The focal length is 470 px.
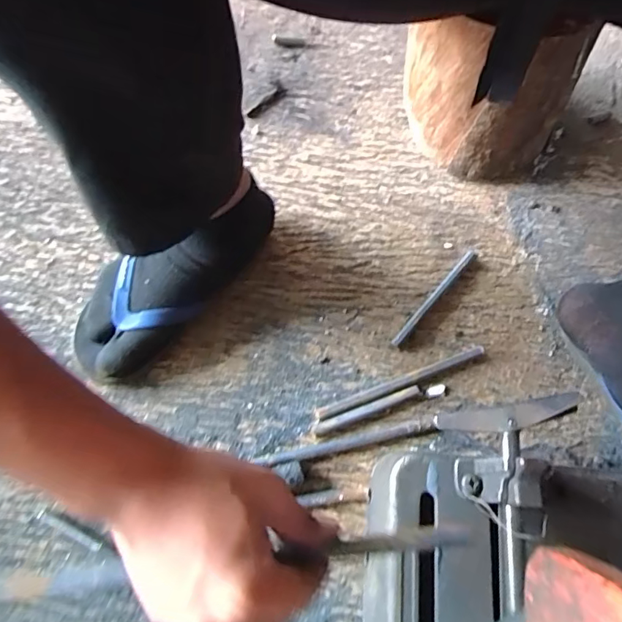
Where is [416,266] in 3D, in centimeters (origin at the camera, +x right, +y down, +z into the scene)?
(12.5, -5.3, 55.3)

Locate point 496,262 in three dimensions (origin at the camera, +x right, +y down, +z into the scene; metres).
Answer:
(0.220, -0.057, 0.557)

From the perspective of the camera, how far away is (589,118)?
0.64 metres

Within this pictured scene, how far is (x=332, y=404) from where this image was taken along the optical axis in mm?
489

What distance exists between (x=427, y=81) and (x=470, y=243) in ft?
0.62

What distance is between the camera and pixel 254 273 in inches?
20.84

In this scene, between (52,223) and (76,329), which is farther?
(52,223)

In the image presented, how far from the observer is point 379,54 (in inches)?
26.13

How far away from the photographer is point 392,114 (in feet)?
2.06

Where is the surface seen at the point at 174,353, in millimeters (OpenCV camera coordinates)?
(-145, 45, 496)

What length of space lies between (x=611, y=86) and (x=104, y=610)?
0.87m

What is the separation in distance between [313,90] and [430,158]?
0.19m

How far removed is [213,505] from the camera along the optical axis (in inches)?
8.77

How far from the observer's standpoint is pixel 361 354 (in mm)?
513

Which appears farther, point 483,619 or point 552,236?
point 552,236

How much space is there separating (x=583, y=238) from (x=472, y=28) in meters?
0.29

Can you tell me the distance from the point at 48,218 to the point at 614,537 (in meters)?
0.66

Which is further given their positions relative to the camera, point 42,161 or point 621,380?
point 42,161

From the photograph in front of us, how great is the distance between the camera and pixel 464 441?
1.606 ft

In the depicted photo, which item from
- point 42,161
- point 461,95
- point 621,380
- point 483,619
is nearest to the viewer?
point 483,619

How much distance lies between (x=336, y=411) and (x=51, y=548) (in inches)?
11.58

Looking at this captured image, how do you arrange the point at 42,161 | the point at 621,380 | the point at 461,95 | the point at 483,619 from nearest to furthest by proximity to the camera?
the point at 483,619 < the point at 621,380 < the point at 461,95 < the point at 42,161

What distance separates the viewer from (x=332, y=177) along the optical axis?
0.59 meters
